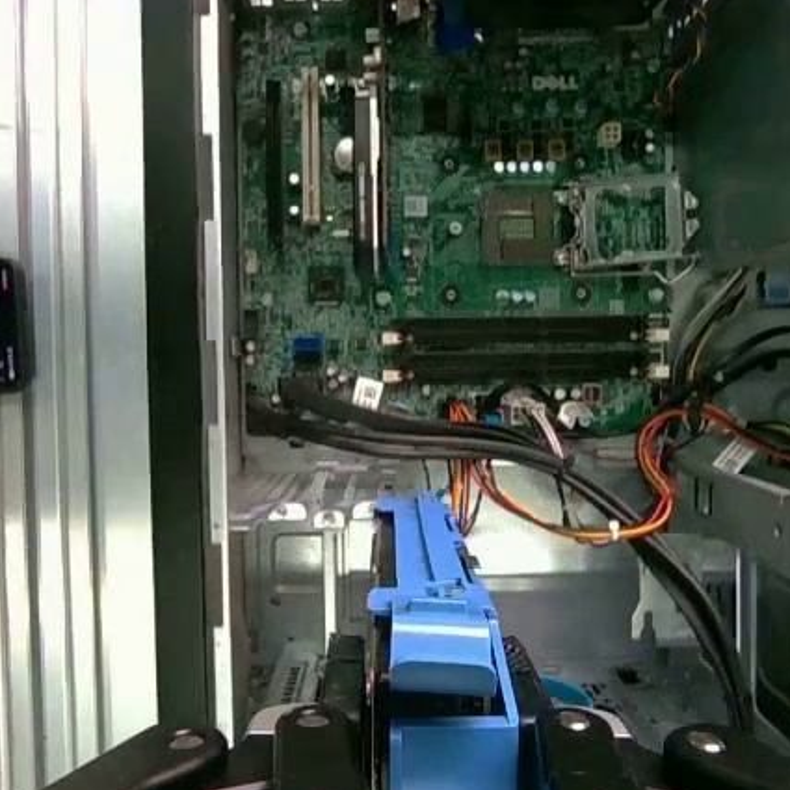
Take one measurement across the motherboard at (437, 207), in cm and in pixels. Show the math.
Physical size ≈ 24.9 cm
Edges: (241, 187), (685, 233)
Apparent size = √((685 - 241)² + (233 - 187)²) = 446 px
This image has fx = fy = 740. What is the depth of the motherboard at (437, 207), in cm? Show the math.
Depth = focal length · physical size / apparent size = 740 · 24.9 / 446 = 41.3 cm
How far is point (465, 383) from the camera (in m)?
0.421
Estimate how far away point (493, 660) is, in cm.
13.0
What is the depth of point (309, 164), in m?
0.410
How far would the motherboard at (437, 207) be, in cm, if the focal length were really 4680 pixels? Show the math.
Depth = focal length · physical size / apparent size = 4680 · 24.9 / 446 = 261.3 cm
